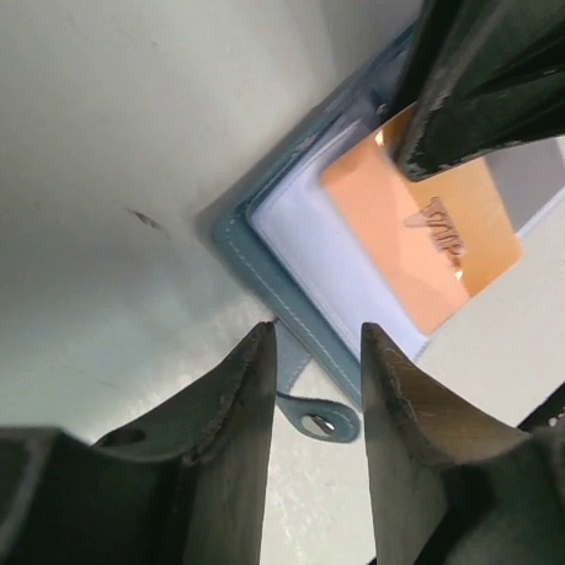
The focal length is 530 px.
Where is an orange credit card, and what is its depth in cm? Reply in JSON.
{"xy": [430, 225], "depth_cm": 19.6}
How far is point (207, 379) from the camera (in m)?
0.10
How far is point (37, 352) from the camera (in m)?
0.14
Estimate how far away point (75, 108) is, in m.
0.14
